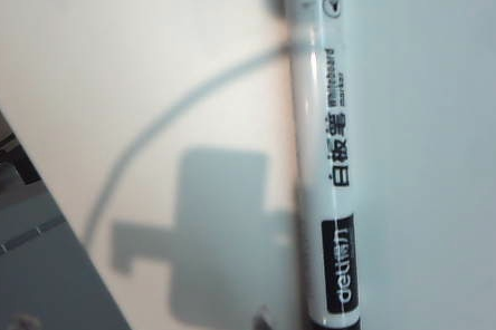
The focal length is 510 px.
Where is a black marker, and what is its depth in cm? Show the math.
Pixel: (323, 146)
Edge pixels: (296, 157), (348, 154)
Span in pixels = √((348 − 296)² + (157 − 154)²) = 52 px
Real span ≈ 1.4 cm
Depth = focal length × real span ÷ span in pixels = 510 × 1.4 ÷ 52 = 13.7 cm
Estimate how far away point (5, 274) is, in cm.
52.4
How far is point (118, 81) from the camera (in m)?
0.171
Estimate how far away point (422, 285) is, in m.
0.151
